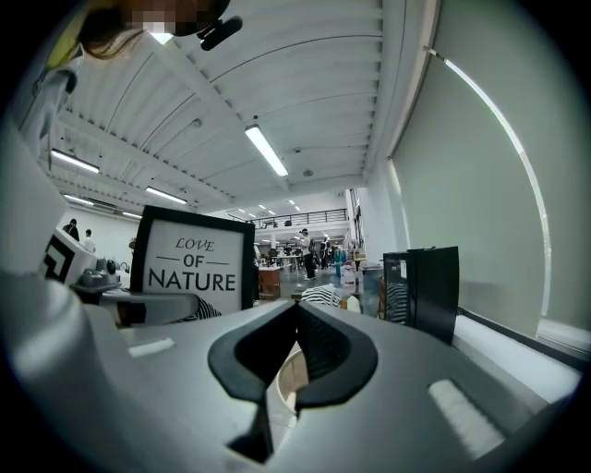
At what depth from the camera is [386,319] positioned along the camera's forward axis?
0.894 m

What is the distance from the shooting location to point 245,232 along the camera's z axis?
0.195 meters

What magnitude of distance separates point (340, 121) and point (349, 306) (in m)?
2.752

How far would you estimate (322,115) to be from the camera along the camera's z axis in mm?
1590

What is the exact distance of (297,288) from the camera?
3360 millimetres

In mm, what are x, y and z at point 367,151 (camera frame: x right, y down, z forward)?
(1326, -1534, 2263)

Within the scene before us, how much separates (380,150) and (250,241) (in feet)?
8.749

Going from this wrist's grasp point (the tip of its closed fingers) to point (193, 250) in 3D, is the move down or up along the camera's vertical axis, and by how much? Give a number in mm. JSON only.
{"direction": "up", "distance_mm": 30}

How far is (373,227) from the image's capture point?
2943 millimetres

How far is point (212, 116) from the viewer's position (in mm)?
1404

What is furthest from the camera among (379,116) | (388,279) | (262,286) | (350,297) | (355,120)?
(262,286)

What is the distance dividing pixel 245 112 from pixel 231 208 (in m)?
3.224

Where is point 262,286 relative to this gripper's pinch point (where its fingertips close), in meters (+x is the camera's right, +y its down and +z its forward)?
(-0.874, 1.299, 3.200)

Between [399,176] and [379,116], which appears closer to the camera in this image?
[379,116]

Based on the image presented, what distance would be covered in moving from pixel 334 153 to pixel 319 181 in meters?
1.044

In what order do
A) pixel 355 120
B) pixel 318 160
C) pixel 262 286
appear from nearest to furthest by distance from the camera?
pixel 355 120 < pixel 318 160 < pixel 262 286

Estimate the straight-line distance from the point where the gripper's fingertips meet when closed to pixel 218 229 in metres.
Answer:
0.136

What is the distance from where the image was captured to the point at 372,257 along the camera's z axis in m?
3.218

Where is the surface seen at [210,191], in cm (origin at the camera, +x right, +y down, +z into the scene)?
(-239.6, -112.6, 336.0)

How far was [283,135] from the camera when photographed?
1.934 m

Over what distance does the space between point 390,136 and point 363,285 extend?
2222 mm

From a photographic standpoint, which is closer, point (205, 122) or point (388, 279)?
point (388, 279)

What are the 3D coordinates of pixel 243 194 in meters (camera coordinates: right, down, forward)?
(-1.670, -1.177, 4.025)

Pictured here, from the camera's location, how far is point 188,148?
186.8cm

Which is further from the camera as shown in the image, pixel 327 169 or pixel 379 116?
pixel 327 169

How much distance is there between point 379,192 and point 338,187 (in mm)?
1157

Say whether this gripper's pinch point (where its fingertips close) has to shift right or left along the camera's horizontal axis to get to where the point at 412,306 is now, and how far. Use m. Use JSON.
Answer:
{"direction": "right", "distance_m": 0.653}
